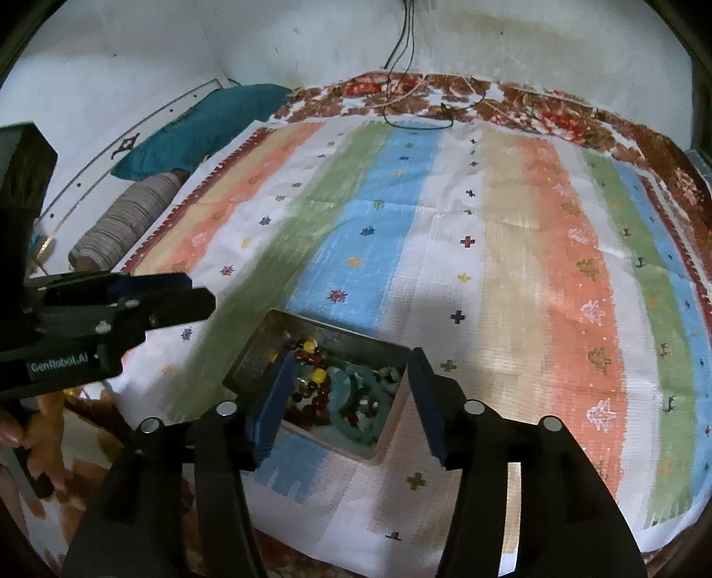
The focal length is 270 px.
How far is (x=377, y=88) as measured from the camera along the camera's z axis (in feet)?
2.544

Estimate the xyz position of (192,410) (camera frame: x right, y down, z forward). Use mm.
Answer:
(-184, 136, 249)

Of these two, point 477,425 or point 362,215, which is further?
point 362,215

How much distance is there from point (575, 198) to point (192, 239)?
0.738m

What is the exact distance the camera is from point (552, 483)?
0.042m

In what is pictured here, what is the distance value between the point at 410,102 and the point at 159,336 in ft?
2.888

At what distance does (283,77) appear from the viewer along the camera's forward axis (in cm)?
87.9

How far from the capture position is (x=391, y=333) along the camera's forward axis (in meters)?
0.289

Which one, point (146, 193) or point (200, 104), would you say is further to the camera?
point (200, 104)

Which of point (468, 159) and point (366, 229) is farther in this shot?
point (468, 159)

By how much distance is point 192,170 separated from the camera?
0.638 m

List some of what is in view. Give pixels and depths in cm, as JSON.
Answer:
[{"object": "small metal box", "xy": [267, 351], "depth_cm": 25.8}, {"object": "striped cloth", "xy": [512, 230], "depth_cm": 33.8}]

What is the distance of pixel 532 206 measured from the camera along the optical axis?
36.4cm

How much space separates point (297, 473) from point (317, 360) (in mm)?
115

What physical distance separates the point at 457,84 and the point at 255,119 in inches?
27.83

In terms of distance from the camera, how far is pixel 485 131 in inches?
21.22

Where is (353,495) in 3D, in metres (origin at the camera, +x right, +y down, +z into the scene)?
(-0.001, 0.171, 0.183)

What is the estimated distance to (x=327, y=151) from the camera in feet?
1.877
